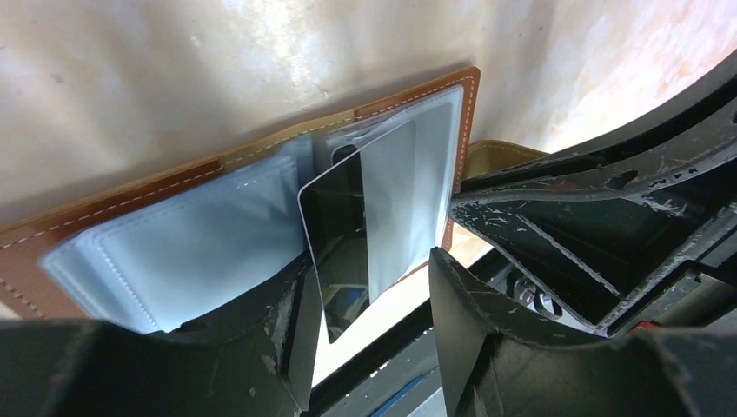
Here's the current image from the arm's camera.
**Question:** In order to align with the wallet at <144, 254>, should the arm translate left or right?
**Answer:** left

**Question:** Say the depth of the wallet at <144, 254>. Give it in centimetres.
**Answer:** 10.5

